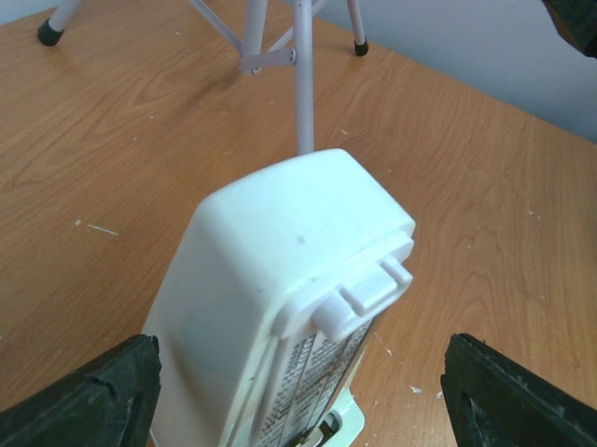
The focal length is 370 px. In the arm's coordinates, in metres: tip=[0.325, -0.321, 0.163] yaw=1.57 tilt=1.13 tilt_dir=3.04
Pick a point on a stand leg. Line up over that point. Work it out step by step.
Stand leg: pixel (299, 19)
Going straight down, the gripper lands at: (300, 357)
Offset right in the image ≈ 0.000 m
Offset up in the image ≈ 0.223 m
Image right, in the arm's axes = (cos(yaw), sin(yaw)) = (cos(1.57), sin(1.57)) = (0.001, 1.000)
Image up, in the arm's axes = (-sin(yaw), cos(yaw)) = (-1.000, 0.001)
Move = offset right × image right + offset up × image up = 0.000 × (0.001, 1.000) + 0.223 × (-1.000, 0.001) = (-0.223, 0.000) m
New position = tip + move = (0.325, -0.321) + (-0.223, 0.000) = (0.102, -0.321) m
Distance to move = √((-0.223)² + 0.000²) = 0.223 m
Lined up before moving (within 0.02 m)? 0.223 ≥ 0.02, so no
